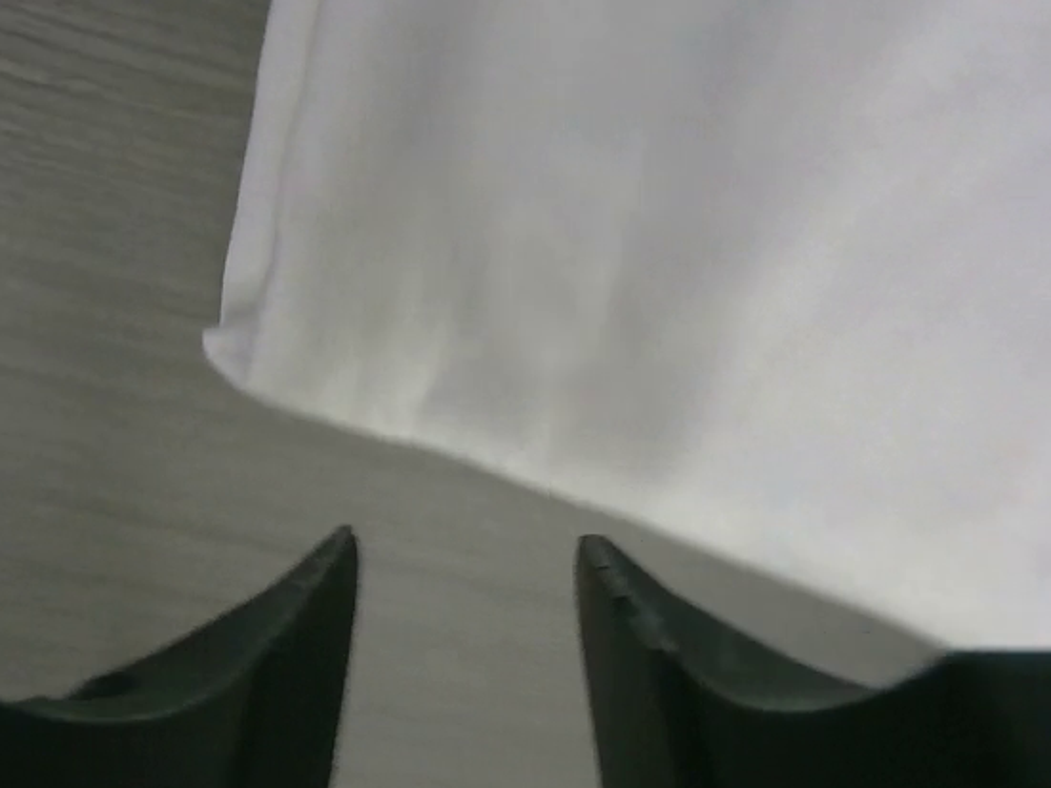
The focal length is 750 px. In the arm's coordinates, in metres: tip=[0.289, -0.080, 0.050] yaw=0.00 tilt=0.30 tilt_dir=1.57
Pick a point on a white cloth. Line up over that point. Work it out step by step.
White cloth: pixel (727, 269)
Where the gripper would land: (474, 431)
Gap right in the image ≈ 0.055 m
Gap up in the image ≈ 0.043 m
Image right, in the arm's axes = (cos(yaw), sin(yaw)) = (cos(0.00), sin(0.00)) = (1.000, 0.000)
Image up, in the arm's axes = (-sin(yaw), cos(yaw)) = (0.000, 1.000)
Move = gap right · image right + gap up · image up = 0.055 · (1.000, 0.000) + 0.043 · (0.000, 1.000) = (0.055, 0.043) m
Target = tip + move = (0.289, -0.080) + (0.055, 0.043) = (0.344, -0.037) m
Distance to move = √(0.055² + 0.043²) = 0.070 m
Lined up already (within 0.02 m)? 0.070 ≥ 0.02, so no
